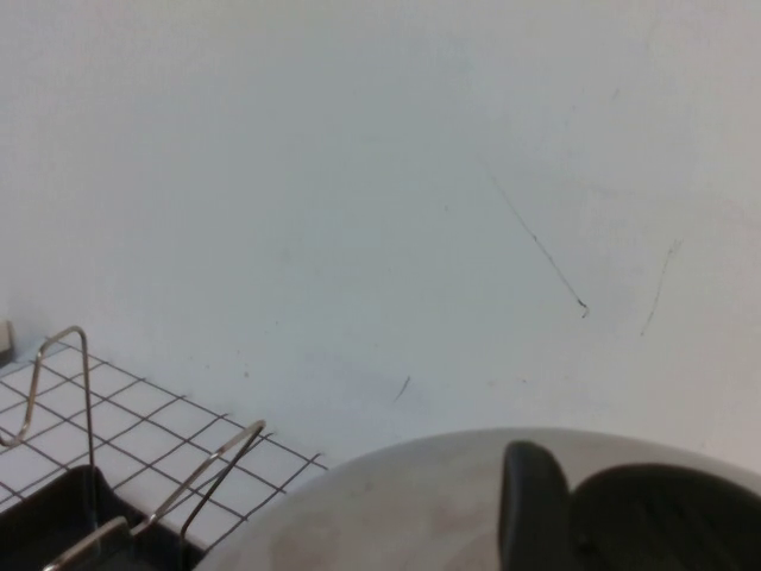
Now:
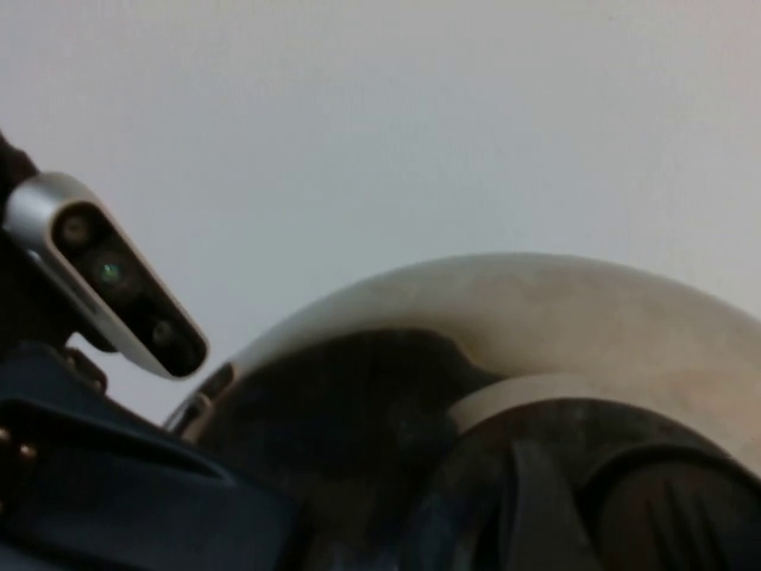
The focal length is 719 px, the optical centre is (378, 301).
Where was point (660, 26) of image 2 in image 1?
out of view
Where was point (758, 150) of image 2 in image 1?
out of view
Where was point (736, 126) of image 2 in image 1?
out of view
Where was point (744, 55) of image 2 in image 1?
out of view
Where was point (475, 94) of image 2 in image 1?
out of view
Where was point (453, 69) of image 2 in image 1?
out of view
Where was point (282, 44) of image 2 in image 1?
out of view
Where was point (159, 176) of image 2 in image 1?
out of view
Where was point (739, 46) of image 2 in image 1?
out of view
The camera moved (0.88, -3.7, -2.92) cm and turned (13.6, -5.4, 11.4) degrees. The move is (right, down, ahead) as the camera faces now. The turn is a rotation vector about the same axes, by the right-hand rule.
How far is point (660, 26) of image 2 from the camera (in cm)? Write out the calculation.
In image 1: out of view, so can't triangulate
Depth by eye ≈ 38.5 cm
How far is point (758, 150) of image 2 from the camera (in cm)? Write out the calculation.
In image 1: out of view, so can't triangulate
Depth by eye ≈ 37.7 cm
